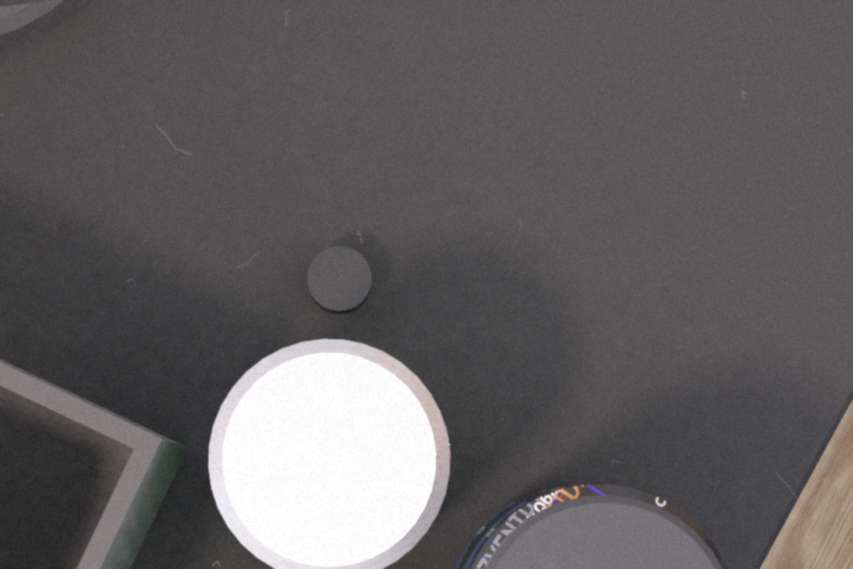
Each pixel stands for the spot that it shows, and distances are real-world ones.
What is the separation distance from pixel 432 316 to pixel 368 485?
0.442 ft

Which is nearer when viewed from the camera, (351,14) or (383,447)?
(383,447)

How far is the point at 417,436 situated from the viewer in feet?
2.702

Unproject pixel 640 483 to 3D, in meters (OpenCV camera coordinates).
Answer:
(0.067, 0.062, 0.946)

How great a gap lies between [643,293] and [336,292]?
0.322 feet

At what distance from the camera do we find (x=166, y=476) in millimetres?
911

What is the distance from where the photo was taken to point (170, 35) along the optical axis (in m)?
0.953

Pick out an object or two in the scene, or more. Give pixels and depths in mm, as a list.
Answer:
- cap (339,280): 930 mm

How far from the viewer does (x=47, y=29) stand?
0.946m

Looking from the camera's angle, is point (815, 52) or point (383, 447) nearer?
point (383, 447)

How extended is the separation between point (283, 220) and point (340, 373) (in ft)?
0.442

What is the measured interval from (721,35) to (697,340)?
0.097 meters

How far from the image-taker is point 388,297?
3.113 feet

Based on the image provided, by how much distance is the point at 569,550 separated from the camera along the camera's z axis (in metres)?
0.807

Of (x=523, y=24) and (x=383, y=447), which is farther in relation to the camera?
(x=523, y=24)

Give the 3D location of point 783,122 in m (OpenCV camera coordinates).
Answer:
(0.113, -0.051, 0.955)

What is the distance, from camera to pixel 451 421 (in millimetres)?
946

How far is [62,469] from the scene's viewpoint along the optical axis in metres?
0.940
